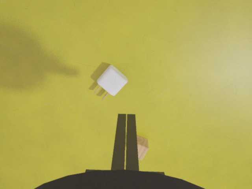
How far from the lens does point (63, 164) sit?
0.27 meters

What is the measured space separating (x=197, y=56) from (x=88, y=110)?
0.15 meters

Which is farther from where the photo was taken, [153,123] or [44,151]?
[44,151]

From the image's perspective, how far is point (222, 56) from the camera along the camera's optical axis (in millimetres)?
200

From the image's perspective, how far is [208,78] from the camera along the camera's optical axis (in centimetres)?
20.9

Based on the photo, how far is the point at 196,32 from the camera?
192 millimetres

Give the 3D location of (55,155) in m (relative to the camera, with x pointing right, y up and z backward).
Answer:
(-0.107, -0.092, -0.260)

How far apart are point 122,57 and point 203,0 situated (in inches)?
4.17

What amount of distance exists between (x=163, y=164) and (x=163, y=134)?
5.0 centimetres

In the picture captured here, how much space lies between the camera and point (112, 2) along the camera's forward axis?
0.19m

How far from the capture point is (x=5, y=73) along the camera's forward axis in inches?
8.65

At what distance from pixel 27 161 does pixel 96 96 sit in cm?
15.8

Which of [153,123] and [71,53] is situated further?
[153,123]

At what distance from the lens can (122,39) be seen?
7.83 inches

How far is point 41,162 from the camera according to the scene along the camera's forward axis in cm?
26.6

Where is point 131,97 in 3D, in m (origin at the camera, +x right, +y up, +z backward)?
(0.007, -0.004, -0.222)

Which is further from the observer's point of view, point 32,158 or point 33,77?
point 32,158
